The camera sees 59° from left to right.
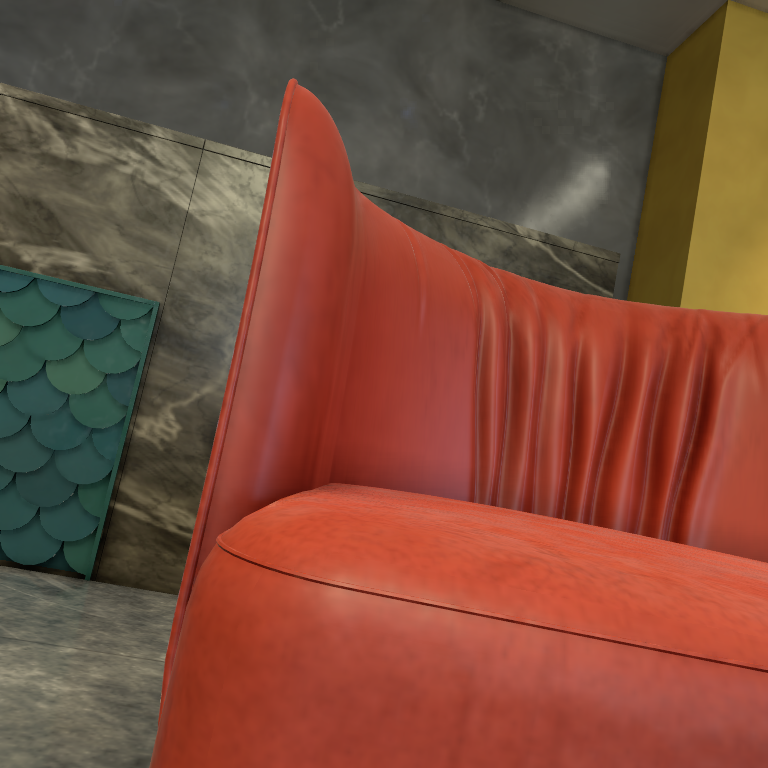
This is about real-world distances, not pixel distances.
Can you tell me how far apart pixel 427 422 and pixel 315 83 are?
347.1 centimetres

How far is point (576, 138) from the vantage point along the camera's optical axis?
3.976 meters

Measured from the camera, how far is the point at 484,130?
12.712 feet

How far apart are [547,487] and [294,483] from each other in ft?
1.421

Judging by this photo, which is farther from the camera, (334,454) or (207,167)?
(207,167)

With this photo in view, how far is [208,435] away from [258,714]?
5.356 ft

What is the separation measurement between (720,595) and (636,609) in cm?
5.0

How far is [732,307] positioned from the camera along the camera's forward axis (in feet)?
11.305

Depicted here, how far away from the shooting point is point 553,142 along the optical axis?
394.7 cm

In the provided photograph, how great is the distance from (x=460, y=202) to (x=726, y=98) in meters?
1.460

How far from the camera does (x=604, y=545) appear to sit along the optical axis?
349 mm

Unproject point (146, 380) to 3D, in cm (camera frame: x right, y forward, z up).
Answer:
(-62.1, 177.8, 0.9)

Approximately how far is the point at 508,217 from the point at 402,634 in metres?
3.841

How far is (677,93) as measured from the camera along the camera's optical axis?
390.5 centimetres

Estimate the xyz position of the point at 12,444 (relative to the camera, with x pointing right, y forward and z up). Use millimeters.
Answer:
(-927, 1697, -151)

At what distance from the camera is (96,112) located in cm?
180.7

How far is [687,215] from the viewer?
11.532 ft

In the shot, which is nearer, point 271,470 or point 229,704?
point 229,704

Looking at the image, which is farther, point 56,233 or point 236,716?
point 56,233

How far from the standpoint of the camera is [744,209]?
11.502 feet

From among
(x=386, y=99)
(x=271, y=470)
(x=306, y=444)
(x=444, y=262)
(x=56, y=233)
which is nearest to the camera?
(x=271, y=470)

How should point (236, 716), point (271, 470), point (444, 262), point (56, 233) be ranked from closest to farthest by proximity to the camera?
point (236, 716), point (271, 470), point (444, 262), point (56, 233)

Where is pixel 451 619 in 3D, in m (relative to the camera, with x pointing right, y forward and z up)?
(0.023, 0.227, -0.079)
